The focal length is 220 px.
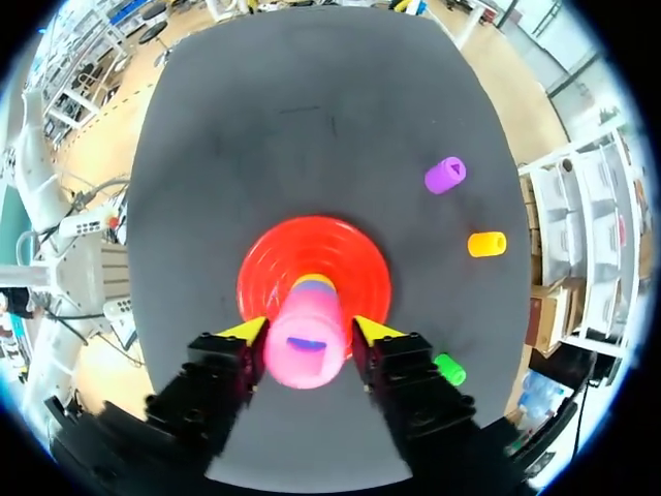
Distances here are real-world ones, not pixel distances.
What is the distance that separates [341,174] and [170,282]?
0.860ft

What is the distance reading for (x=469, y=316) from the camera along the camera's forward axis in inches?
9.12

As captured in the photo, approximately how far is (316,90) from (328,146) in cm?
9.9

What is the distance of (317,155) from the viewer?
0.819 feet

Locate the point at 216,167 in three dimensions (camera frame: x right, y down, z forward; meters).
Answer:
(-0.133, -0.096, 0.251)

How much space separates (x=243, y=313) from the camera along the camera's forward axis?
0.710 ft

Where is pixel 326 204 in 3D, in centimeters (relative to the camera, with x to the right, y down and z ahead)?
(0.9, -4.3, 24.5)

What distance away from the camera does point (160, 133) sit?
0.26m

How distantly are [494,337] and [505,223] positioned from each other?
0.17m

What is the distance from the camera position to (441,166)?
8.11 inches

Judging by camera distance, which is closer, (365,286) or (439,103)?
(365,286)

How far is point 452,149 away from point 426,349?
288 mm

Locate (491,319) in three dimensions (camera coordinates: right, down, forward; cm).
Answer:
(25.1, 11.4, 22.9)

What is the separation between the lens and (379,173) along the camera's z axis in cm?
24.7

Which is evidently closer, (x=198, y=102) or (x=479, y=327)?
(x=479, y=327)

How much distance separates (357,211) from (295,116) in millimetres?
151

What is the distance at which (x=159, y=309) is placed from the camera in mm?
240

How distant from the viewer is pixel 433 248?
0.24 meters

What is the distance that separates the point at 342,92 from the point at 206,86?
9.06 inches

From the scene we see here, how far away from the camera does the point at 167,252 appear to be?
245 millimetres

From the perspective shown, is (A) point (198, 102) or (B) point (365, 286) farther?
(A) point (198, 102)
